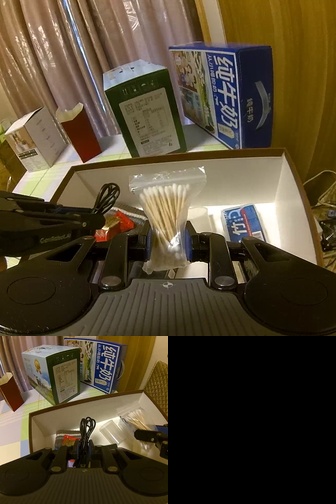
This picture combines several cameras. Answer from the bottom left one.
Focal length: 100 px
> Does the striped knit cloth at [67, 434] appear closer to the camera than the point at [157, 380] in this picture? Return a boolean.
true
> Please tell me the depth of the big open box at [45, 416] as seen from the camera.
approximately 8.5 in
> Find the depth of the point at [77, 402].
approximately 8.7 in
> From where this photo was taken, how far away is the red candy wrapper at [69, 441]?
approximately 9.7 in
> How far is the point at [46, 339] from where the picture was taken?
approximately 30.8 in
> is the point at [114, 388] behind the point at [41, 495] depth-wise
Return a boolean.
true
